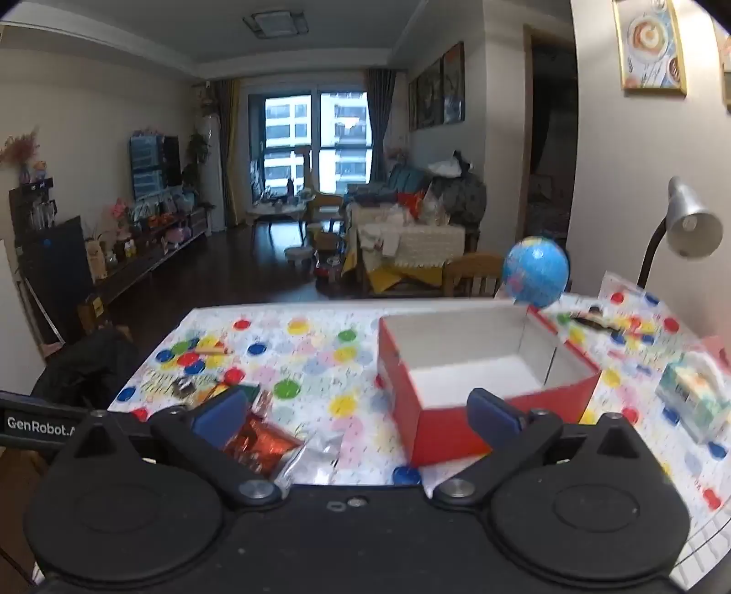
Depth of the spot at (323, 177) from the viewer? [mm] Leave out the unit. 4855
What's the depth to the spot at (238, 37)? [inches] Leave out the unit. 109.6
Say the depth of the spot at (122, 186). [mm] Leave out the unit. 2671
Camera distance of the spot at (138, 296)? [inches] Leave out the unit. 106.0
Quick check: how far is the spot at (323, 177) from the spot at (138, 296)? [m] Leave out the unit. 3.241
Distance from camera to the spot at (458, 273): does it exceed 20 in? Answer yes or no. yes
